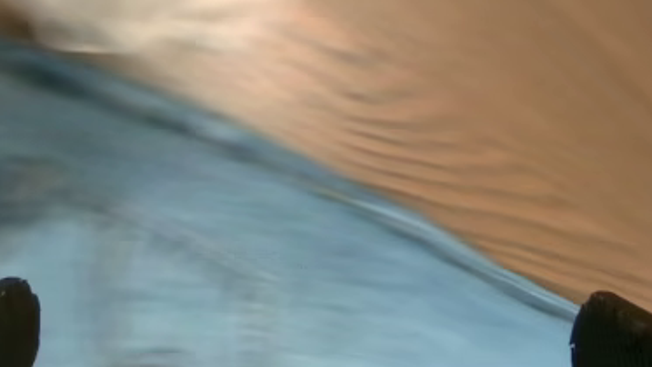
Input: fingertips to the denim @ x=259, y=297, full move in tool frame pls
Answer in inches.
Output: Shift 0.9 inches left, 5.0 inches down and 5.3 inches forward.
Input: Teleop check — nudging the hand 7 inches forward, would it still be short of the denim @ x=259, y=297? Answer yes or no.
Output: No.
